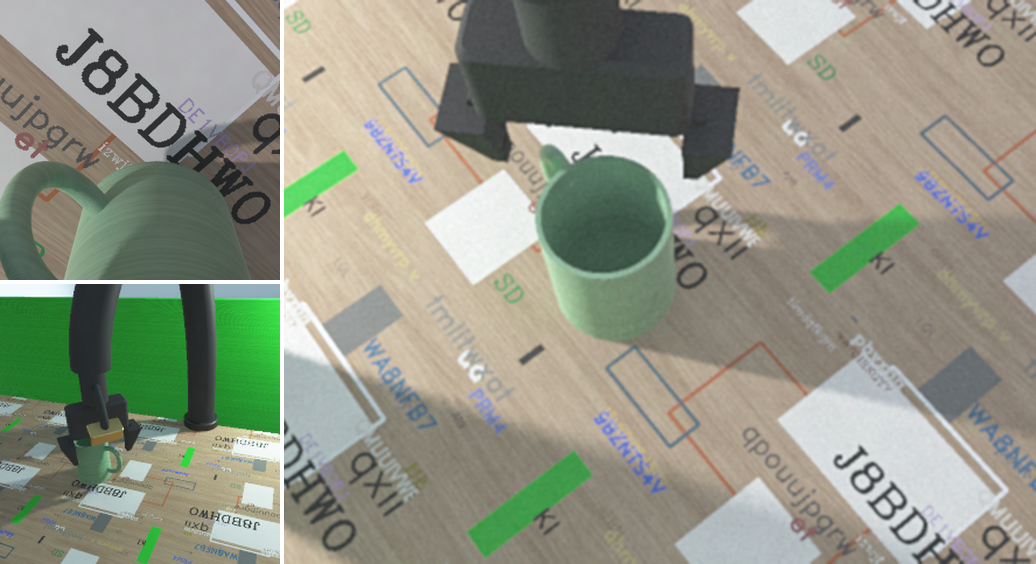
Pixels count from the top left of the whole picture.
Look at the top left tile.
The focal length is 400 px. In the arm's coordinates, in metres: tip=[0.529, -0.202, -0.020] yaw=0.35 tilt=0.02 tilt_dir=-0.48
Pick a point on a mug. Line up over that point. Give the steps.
Mug: pixel (127, 242)
Spot straight below the gripper: (128, 145)
Error right in the picture ≈ 0.002 m
Error up in the picture ≈ -0.009 m
Picture right, in the arm's axes = (cos(yaw), sin(yaw)) = (cos(0.35), sin(0.35)) = (0.939, 0.343)
Picture up, in the arm's axes = (-sin(yaw), cos(yaw)) = (-0.343, 0.939)
Move = error right × picture right + error up × picture up = 0.002 × (0.939, 0.343) + (-0.009) × (-0.343, 0.939) = (0.005, -0.008) m
New position = tip + move = (0.529, -0.202) + (0.005, -0.008) = (0.534, -0.210) m
Distance to move = √(0.005² + (-0.008)²) = 0.009 m
Already lined up (within 0.02 m)? 0.009 < 0.02, so yes
